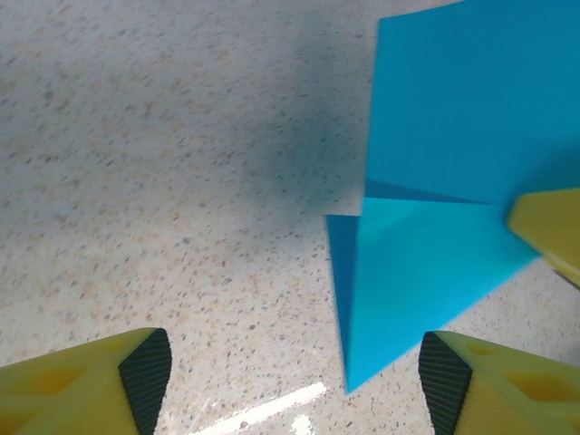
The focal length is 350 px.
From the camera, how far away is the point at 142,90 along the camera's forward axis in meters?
0.231

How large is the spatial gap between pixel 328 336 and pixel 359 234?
13.5cm

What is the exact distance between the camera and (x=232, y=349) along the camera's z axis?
0.235 metres

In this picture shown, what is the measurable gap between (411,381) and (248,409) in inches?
5.78

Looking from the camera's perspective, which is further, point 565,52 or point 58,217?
point 58,217

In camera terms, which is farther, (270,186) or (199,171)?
(270,186)

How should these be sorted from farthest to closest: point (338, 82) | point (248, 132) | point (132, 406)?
point (338, 82), point (248, 132), point (132, 406)

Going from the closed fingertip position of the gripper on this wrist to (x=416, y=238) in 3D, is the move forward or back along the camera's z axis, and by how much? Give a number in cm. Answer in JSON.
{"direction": "forward", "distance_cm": 6.2}

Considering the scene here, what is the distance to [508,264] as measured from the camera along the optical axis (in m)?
0.145

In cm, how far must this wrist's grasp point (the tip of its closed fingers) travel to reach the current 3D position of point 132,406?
4.0

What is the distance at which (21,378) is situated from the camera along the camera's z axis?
0.065 metres

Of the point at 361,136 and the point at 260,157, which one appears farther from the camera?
the point at 361,136

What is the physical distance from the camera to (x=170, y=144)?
23.5cm

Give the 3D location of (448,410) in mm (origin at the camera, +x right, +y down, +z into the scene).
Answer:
(35, 43, 78)

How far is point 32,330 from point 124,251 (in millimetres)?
61

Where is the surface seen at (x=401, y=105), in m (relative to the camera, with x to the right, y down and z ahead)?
(0.051, -0.050, 0.159)

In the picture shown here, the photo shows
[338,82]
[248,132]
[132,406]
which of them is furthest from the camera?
[338,82]

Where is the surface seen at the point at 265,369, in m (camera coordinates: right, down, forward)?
(-0.017, 0.105, 0.243)

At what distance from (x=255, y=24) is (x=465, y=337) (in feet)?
0.896

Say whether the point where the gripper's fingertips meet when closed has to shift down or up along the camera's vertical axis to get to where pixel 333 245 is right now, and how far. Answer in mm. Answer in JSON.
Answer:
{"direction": "up", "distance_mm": 21}

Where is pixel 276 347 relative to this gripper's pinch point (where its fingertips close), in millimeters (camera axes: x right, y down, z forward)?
(-11, 58, 156)

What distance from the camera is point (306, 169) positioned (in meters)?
0.280

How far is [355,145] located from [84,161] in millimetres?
206

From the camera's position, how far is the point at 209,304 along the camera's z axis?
232 millimetres

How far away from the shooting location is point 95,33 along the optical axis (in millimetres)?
223

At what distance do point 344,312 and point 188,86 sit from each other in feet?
0.608

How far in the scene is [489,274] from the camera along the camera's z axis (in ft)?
0.482
